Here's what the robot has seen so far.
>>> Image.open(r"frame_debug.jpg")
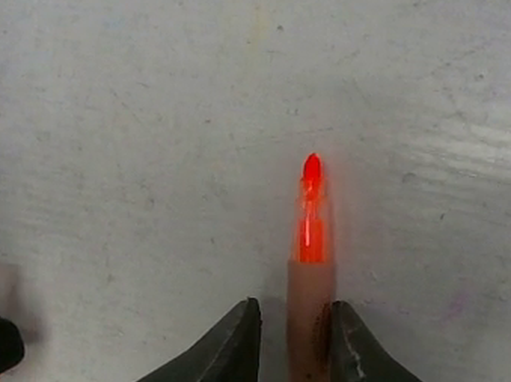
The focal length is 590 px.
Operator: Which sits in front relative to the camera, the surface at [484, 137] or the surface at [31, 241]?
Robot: The surface at [484, 137] sits closer.
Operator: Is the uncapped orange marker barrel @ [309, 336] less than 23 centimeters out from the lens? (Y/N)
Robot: Y
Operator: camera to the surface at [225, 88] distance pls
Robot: It's 16.2 centimeters away.
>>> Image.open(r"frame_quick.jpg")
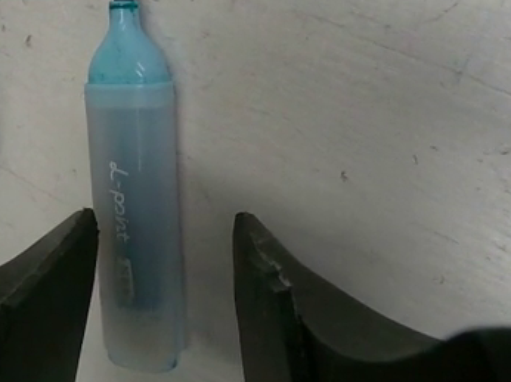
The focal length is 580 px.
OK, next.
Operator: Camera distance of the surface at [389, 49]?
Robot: Maybe 13.0 centimeters.
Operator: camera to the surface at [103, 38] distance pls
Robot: 14.1 centimeters, roughly.
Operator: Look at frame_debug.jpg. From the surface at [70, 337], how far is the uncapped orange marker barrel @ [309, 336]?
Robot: About 7.8 centimeters apart.
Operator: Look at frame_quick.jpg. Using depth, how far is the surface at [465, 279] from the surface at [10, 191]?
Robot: About 12.9 centimeters, straight-line.
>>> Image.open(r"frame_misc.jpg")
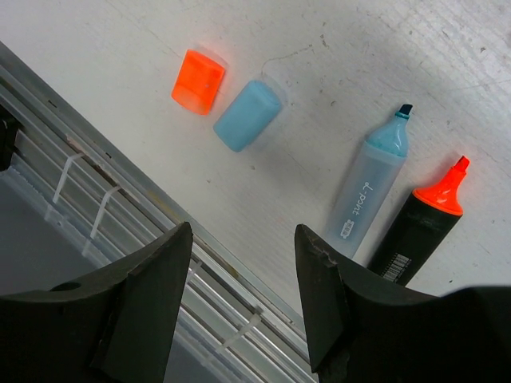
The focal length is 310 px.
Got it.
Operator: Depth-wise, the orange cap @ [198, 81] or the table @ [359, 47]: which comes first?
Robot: That's the table.
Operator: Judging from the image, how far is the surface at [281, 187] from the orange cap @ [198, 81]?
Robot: It comes to 8.5 centimeters.
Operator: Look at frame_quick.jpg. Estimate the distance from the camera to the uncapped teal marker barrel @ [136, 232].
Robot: It's 14.5 centimeters away.
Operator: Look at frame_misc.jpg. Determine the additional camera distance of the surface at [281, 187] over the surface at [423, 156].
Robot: Around 3.9 centimeters, I think.
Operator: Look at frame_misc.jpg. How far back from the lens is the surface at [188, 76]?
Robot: I'd estimate 19.0 centimeters.
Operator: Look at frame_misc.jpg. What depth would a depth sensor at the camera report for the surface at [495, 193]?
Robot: I'd estimate 16.4 centimeters.
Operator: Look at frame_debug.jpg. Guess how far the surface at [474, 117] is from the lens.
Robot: 13.7 centimeters from the camera.
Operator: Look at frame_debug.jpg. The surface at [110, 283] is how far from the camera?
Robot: It's about 17.3 centimeters away.
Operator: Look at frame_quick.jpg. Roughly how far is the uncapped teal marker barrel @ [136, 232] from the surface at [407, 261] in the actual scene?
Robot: They're about 6.6 centimeters apart.
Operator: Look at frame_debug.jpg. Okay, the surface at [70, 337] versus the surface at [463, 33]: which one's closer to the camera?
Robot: The surface at [463, 33] is closer to the camera.
